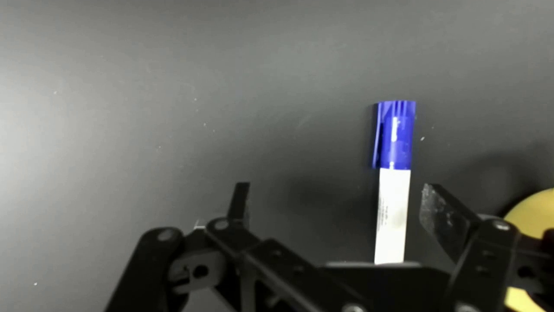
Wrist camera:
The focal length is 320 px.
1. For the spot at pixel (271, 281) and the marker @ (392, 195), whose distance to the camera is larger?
the marker @ (392, 195)
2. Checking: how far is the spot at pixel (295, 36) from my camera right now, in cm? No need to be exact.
about 18 cm
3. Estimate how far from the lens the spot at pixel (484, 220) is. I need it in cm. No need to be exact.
about 12 cm
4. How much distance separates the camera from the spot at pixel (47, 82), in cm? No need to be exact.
about 17 cm
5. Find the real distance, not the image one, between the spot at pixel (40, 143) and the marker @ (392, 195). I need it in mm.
about 197 mm
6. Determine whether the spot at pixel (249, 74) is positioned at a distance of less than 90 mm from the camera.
no
